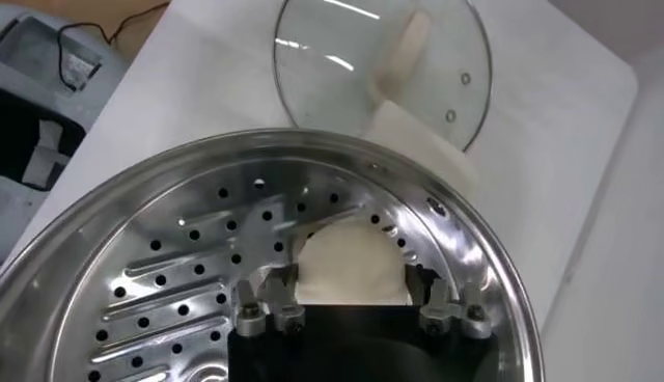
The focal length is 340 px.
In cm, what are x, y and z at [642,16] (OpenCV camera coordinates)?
(52.3, -30.0, 57.7)

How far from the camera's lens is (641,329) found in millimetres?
363

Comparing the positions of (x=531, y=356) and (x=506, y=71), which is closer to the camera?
(x=531, y=356)

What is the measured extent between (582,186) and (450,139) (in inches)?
8.77

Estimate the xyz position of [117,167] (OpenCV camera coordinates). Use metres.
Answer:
(-0.231, -0.026, 0.358)

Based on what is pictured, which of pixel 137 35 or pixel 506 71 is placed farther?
pixel 137 35

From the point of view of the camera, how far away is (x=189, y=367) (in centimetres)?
24.6

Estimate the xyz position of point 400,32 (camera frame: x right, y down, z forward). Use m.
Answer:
(0.068, -0.166, 0.353)

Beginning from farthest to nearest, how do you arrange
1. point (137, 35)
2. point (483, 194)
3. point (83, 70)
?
point (137, 35) → point (83, 70) → point (483, 194)

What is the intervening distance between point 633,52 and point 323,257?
2.150 feet

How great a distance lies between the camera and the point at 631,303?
38.3 centimetres

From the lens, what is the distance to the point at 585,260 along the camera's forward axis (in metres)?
0.455

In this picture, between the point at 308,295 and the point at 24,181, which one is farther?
the point at 24,181

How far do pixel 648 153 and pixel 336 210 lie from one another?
470mm

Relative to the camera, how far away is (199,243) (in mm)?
243

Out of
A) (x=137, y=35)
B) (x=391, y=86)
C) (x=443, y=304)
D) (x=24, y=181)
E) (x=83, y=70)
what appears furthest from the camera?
(x=137, y=35)

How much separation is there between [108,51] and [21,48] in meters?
0.185

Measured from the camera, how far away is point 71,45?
83.1 centimetres

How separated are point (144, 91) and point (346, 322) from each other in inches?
13.59

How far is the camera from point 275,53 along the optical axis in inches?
15.45

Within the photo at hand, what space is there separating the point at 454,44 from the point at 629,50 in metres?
0.364

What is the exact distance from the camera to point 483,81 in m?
0.438

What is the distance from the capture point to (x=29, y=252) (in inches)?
7.26
